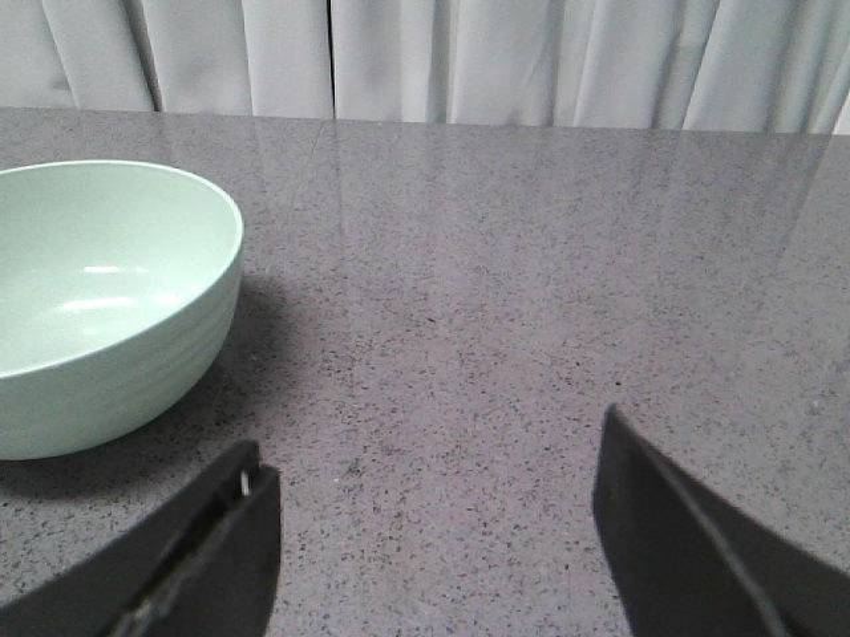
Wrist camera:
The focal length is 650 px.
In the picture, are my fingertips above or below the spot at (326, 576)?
above
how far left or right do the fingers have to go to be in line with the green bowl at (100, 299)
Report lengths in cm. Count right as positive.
-21.0
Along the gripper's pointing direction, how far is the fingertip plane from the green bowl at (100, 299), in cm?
29.5
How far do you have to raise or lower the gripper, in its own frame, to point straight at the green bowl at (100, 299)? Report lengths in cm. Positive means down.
7.4
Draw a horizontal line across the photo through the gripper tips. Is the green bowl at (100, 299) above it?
yes
